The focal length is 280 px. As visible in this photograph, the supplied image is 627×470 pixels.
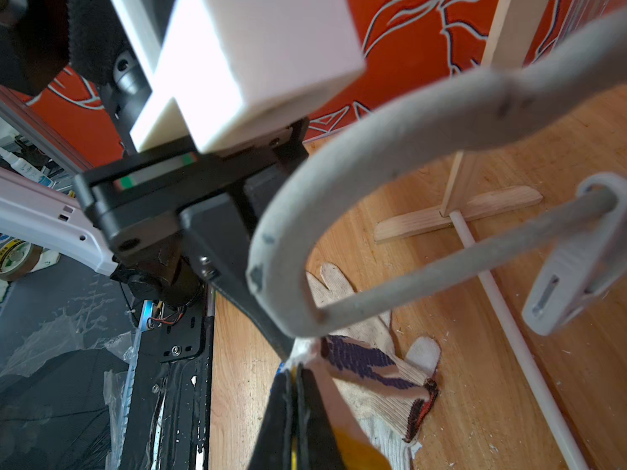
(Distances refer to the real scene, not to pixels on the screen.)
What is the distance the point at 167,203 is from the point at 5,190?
283mm

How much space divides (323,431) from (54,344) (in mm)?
610

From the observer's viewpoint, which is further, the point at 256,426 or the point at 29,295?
the point at 29,295

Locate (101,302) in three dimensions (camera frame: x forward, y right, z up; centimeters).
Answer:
(48.3, -38.1, -11.3)

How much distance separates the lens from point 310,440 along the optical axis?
0.067 m

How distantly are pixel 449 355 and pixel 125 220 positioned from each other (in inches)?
13.91

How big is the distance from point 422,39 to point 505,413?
0.550 meters

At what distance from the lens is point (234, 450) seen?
13.08 inches

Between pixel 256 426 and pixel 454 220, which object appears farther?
pixel 454 220

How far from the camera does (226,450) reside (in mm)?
334

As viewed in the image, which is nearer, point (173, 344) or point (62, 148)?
point (173, 344)

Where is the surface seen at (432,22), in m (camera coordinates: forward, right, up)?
(0.503, 0.208, 0.352)

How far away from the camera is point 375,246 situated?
1.404 ft

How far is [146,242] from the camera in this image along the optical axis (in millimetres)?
107

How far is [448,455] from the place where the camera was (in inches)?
11.60

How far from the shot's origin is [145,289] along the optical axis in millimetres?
373

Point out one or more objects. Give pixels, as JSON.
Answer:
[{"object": "white peg", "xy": [585, 268]}]

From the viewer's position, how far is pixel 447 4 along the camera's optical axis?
1.593 ft
